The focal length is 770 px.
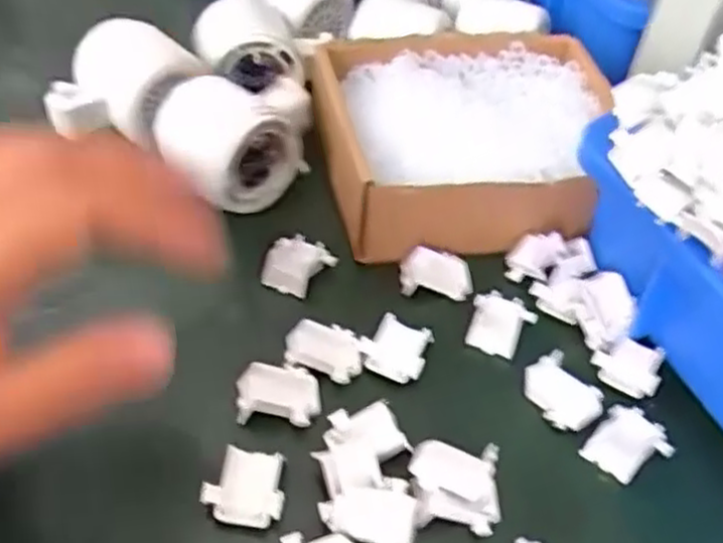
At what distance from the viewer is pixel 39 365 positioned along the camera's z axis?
0.232 meters

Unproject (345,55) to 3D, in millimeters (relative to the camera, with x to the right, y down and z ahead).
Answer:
(-8, -125, 463)

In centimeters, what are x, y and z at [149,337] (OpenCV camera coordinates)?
(-6.4, 2.1, 23.9)

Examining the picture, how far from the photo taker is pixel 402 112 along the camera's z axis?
0.461 metres

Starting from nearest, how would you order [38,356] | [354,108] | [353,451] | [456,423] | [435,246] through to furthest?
[38,356]
[353,451]
[456,423]
[435,246]
[354,108]

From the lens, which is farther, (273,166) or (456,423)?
(273,166)

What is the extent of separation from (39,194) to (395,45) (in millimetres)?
271

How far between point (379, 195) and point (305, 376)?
96 millimetres

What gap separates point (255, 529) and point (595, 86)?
325 millimetres

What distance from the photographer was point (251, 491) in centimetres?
29.7

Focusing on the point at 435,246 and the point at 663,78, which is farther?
the point at 435,246

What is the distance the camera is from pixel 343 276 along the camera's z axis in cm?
40.3

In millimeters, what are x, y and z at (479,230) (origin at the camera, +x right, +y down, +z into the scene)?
(63, -22, 407)

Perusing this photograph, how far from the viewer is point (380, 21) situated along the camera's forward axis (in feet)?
1.663

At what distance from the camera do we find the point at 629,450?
0.323 metres

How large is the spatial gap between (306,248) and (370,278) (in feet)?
0.119

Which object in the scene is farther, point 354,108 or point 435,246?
point 354,108

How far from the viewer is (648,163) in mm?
329

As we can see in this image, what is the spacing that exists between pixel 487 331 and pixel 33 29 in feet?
1.758

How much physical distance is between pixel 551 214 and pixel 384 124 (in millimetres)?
118

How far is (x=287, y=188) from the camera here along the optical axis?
431mm

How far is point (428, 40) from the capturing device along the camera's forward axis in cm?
47.3

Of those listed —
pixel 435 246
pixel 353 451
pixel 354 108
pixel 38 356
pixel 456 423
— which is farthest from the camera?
pixel 354 108
